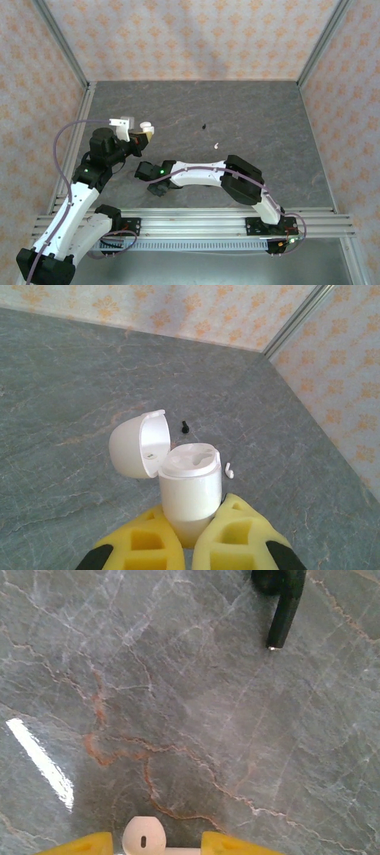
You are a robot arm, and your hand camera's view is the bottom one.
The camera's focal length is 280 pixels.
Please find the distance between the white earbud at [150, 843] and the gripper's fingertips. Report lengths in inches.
0.2 in
